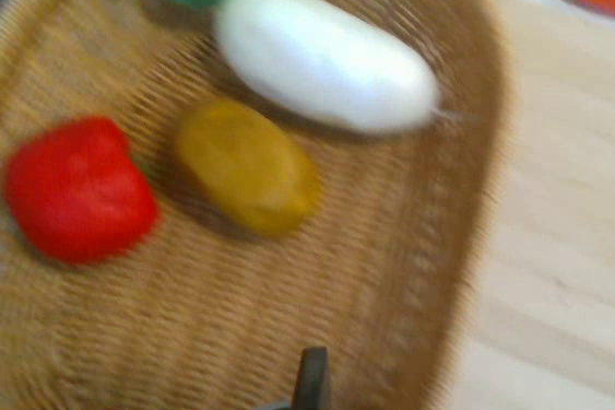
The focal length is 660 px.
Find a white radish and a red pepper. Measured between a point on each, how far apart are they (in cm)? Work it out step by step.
White radish: at (326, 59), depth ≈ 33.6 cm
Red pepper: at (75, 190), depth ≈ 31.9 cm
Difference in the image plane ≈ 13.7 cm
Depth difference = 33.6 - 31.9 = 1.7 cm
Distance = √(difference in the image plane² + depth difference²) = √(13.7² + 1.7²) = 13.8 cm
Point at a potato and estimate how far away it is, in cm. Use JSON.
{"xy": [248, 179], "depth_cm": 32.8}
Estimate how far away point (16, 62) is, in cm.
33.6
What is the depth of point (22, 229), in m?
0.33
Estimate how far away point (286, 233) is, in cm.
34.9
